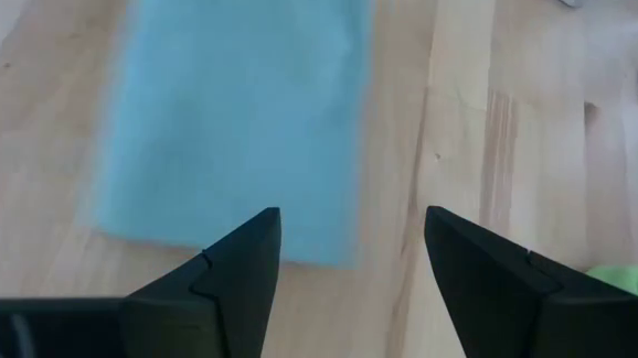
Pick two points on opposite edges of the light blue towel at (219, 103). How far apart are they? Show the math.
Physical size ≈ 11.5 cm
Edges: (112, 95), (362, 114)
Size in pixels = sqrt((362 - 112)^2 + (114 - 95)^2) = 251 px
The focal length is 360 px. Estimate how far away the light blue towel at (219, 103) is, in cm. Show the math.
Depth = focal length * physical size / size in pixels = 360 * 11.5 / 251 = 16.5 cm
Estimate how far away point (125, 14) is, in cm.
15.4
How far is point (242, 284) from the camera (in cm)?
6.9
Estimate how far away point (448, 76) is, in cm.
22.0
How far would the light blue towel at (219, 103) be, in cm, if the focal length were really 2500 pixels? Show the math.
Depth = focal length * physical size / size in pixels = 2500 * 11.5 / 251 = 114.5 cm
